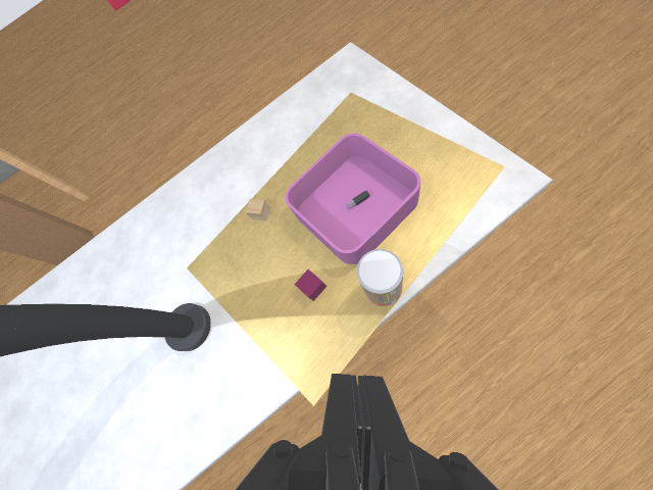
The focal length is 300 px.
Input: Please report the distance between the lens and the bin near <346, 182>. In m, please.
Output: approx. 0.628 meters
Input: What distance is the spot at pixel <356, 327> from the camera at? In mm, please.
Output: approx. 524 millimeters
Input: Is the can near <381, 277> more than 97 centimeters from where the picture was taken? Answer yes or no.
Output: no
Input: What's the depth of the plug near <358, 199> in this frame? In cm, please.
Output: approx. 59.3 centimeters
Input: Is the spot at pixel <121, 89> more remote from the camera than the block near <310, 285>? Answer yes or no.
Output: yes
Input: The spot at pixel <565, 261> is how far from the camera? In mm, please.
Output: approx. 1185 millimeters
